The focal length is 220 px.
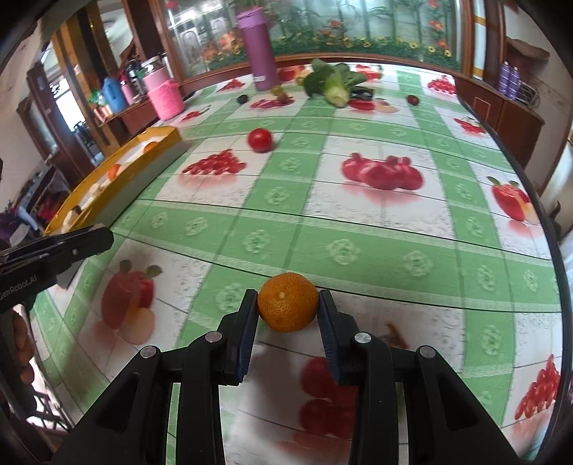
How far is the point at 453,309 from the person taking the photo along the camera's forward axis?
0.370ft

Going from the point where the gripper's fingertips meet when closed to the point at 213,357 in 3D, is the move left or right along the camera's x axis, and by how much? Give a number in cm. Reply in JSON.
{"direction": "left", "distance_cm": 2.7}

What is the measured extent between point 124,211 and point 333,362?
1.001 ft

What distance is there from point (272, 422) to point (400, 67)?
651 mm

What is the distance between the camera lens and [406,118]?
0.892ft

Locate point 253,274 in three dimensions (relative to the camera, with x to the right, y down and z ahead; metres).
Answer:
(-0.023, 0.026, 0.158)

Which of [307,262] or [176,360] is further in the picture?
[307,262]

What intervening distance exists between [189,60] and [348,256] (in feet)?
5.434

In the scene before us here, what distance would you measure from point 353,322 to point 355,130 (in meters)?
0.256

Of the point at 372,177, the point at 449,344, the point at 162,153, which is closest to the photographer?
the point at 449,344

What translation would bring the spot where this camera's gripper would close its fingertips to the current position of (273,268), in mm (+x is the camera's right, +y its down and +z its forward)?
(-9, -15, 29)

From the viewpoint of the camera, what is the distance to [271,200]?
0.658 ft

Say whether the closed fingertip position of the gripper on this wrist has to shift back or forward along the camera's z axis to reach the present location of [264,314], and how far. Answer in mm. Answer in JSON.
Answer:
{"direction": "back", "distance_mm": 21}

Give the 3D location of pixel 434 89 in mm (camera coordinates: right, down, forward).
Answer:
(358, -355, 341)

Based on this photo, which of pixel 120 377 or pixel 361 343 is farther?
pixel 361 343

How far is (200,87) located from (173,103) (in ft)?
3.269

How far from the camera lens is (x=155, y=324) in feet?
0.469

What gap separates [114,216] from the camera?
0.759ft

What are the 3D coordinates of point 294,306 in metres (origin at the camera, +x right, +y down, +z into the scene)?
(0.005, 0.033, 0.104)

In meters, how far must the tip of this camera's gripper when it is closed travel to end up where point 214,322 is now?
0.055

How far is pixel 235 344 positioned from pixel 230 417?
0.077 m

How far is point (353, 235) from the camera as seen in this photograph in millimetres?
164

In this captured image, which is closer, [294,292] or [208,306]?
[294,292]

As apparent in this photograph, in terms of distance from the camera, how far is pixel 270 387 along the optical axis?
10.9 centimetres

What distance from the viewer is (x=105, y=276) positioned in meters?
0.180

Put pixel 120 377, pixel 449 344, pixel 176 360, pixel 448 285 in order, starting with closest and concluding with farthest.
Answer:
pixel 120 377
pixel 176 360
pixel 449 344
pixel 448 285

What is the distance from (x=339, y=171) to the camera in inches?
8.30
